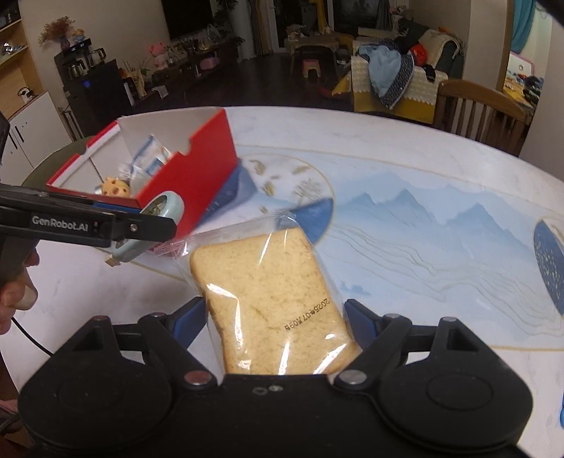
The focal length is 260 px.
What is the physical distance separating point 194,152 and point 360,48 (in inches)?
84.33

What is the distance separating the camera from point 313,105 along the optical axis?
2187 millimetres

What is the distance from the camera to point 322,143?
46.2cm

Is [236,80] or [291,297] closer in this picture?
[291,297]

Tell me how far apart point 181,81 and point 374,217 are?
3241mm

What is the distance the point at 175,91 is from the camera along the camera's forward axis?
256.0cm

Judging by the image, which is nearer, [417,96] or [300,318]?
[300,318]

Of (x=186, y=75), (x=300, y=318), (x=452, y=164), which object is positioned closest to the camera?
(x=300, y=318)

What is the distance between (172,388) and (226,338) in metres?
0.069

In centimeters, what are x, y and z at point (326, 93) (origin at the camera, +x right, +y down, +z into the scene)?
(47.7, -142.5, 221.6)

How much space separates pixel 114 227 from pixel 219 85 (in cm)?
353.9

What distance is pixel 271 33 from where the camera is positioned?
12.121ft

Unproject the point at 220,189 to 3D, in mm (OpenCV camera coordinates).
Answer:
(-90, -82, 406)

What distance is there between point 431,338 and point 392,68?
1.830m

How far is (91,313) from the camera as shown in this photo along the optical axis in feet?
0.941

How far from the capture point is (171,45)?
8.353ft

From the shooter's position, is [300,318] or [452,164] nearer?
[300,318]

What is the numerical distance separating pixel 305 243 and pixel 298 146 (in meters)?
0.355

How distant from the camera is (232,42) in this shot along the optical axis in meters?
3.326

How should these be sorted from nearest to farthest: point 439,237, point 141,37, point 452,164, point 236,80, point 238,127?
point 439,237 < point 452,164 < point 238,127 < point 141,37 < point 236,80

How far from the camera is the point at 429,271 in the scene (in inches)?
10.92

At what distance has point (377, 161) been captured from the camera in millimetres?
416

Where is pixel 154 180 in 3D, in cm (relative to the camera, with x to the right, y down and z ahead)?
(-13.7, -6.8, 26.8)
